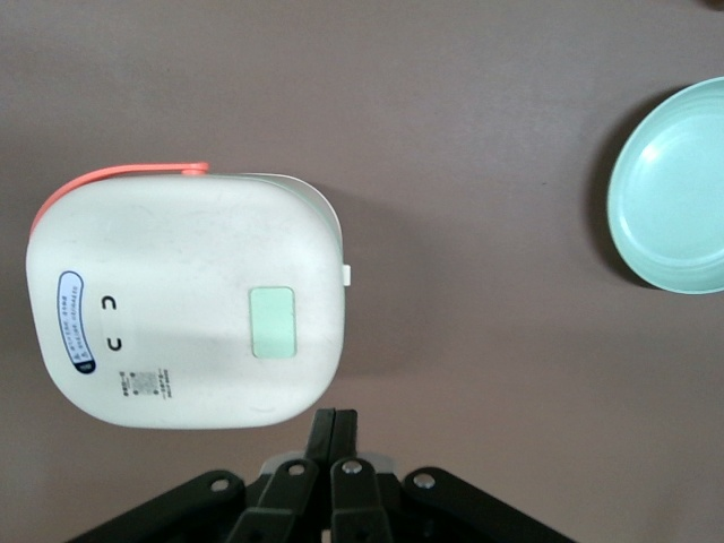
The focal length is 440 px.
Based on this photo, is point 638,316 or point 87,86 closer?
point 87,86

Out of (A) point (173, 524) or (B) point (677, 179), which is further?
(B) point (677, 179)

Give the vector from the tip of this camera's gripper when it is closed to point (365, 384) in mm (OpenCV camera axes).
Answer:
(9, 65, 308)

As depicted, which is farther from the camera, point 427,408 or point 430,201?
point 427,408

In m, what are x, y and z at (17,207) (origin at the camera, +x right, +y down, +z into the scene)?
(-0.330, -0.061, 0.407)

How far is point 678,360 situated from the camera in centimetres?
46.7

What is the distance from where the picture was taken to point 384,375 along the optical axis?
18.14 inches

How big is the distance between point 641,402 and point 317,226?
437 mm

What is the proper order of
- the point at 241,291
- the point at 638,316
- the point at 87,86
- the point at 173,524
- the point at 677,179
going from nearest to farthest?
1. the point at 173,524
2. the point at 241,291
3. the point at 87,86
4. the point at 677,179
5. the point at 638,316

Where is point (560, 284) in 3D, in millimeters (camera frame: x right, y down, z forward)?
(197, 12, 441)

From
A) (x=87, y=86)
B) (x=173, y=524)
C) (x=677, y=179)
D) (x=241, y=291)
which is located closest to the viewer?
(x=173, y=524)

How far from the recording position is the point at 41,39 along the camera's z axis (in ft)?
1.223

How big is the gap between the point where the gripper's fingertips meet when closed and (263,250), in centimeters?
11.8

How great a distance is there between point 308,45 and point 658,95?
324 mm

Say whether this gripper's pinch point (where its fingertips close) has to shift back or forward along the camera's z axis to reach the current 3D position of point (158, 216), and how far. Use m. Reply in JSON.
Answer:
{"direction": "forward", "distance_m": 0.081}

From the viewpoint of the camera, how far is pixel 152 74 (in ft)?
1.254

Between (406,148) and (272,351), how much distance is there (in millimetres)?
238

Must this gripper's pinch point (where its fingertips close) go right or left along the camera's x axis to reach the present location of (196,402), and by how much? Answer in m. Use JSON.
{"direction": "left", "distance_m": 0.093}

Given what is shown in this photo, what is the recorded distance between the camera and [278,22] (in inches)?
14.77

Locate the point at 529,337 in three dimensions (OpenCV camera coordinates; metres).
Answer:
(0.170, 0.068, 0.455)

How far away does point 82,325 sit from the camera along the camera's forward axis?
248 millimetres

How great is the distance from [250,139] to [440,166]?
178 mm

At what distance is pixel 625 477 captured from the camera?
50.2cm

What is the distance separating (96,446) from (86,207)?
0.358m

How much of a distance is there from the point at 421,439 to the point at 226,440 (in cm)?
21.4

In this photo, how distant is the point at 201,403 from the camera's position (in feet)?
0.862

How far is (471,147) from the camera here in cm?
40.6
